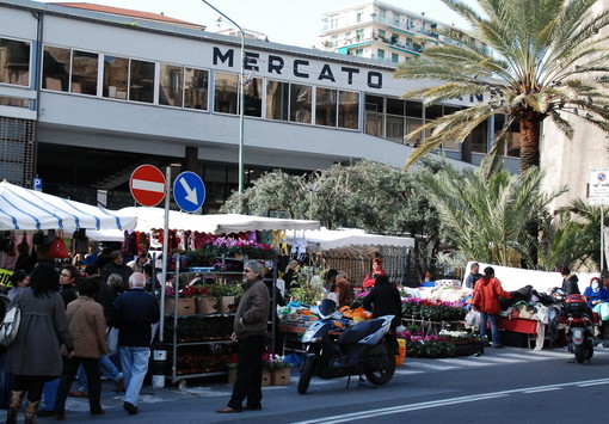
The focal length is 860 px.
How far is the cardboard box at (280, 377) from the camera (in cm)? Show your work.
Endpoints: (271, 376), (290, 376)
Physical size ≈ 28.7 cm
Size in the image = 290 − 271 = 19 px
Distance = focal length × physical size ÷ size in the image = 860 × 28.7 ÷ 19 = 1299.1 cm
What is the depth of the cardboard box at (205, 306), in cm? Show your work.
Endpoints: (196, 305), (217, 305)
Physical size ≈ 30.1 cm
Size in the image = 217 − 196 = 21 px
Distance = focal length × physical size ÷ size in the image = 860 × 30.1 ÷ 21 = 1232.7 cm
